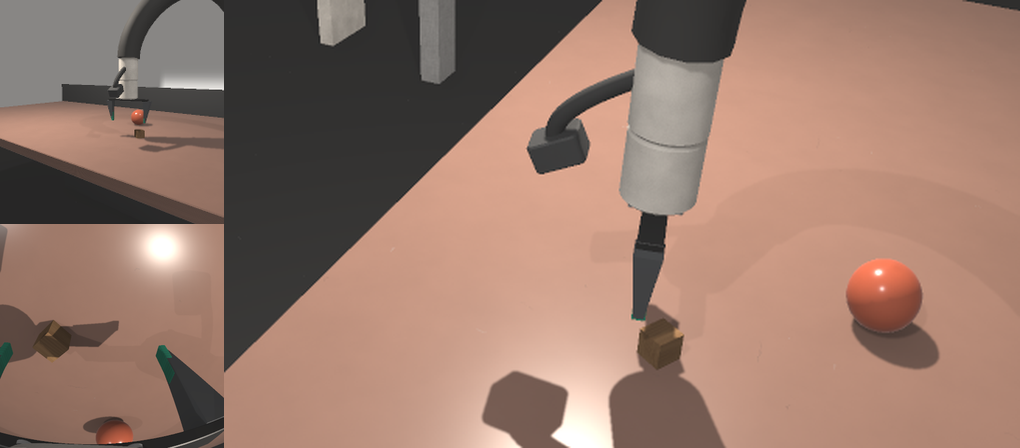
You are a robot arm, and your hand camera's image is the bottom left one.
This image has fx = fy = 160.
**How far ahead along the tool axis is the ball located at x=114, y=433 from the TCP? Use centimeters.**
approx. 1.1 cm

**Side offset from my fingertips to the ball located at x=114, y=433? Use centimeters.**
4.1 cm right

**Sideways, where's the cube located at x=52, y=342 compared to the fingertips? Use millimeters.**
28 mm left

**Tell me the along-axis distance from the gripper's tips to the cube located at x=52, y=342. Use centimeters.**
approx. 2.8 cm

